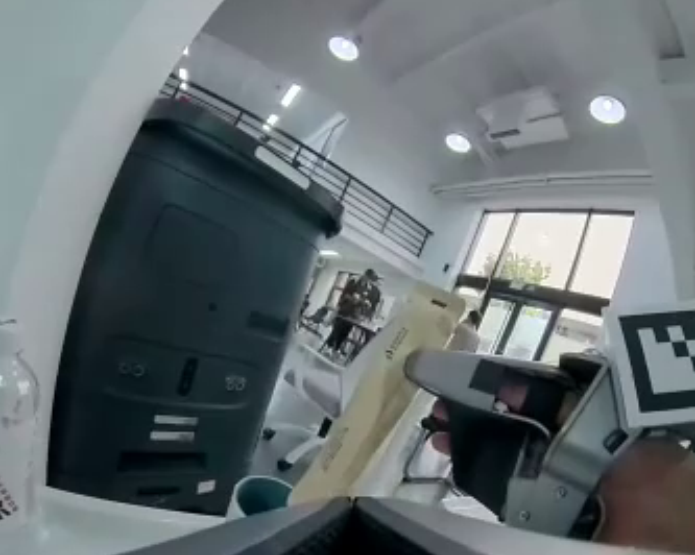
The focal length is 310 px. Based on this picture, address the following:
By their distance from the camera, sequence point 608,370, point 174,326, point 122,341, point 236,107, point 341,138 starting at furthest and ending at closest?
point 341,138 > point 236,107 > point 174,326 > point 122,341 > point 608,370

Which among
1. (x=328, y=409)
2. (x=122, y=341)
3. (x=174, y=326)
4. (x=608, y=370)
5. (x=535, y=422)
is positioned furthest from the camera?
(x=328, y=409)

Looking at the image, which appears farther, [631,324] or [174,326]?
[174,326]

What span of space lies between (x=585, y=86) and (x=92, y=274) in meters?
5.684

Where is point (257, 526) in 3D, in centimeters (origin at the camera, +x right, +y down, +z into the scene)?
(-2.6, 6.9, 7.0)

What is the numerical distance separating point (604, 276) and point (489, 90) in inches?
136.39

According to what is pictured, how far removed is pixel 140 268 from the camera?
1.650ft

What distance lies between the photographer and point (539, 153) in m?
5.140

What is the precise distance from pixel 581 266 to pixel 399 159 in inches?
158.70

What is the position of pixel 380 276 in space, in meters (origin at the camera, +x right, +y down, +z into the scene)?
(0.734, -0.033, 6.991)

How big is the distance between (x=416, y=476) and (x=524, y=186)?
18.109 ft

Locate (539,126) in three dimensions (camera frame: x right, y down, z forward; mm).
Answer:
(3084, -2612, 4657)

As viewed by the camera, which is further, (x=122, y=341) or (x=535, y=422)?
(x=122, y=341)

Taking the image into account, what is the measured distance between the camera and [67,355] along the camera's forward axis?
0.435 metres

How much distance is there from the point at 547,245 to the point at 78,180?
6286 mm

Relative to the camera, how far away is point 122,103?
320 millimetres

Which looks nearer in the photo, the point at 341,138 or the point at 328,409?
the point at 328,409

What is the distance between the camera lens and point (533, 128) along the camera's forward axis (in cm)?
475.7

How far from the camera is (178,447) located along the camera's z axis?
0.578m

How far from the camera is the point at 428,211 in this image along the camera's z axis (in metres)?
7.131

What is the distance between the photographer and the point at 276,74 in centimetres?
537.5

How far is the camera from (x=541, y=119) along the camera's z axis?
4521mm

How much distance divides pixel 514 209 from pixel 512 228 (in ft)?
1.433
